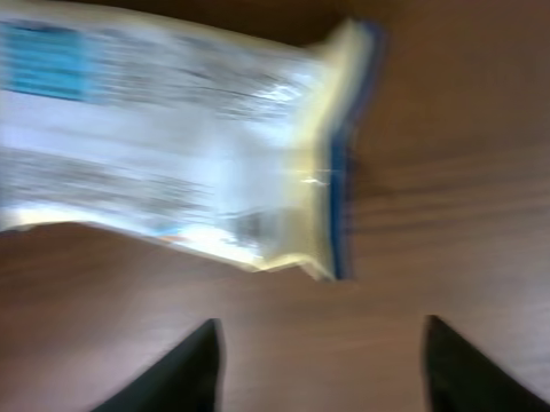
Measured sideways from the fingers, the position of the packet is 8.2 cm left.
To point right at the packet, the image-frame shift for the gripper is up.
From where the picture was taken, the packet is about 18.5 cm away.
